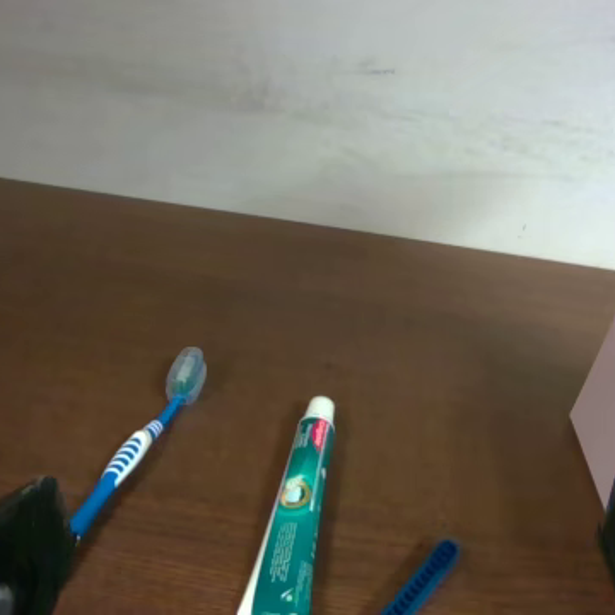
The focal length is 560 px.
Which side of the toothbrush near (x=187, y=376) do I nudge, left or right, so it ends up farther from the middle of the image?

right

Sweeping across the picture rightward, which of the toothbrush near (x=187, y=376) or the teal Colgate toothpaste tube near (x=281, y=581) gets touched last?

the teal Colgate toothpaste tube

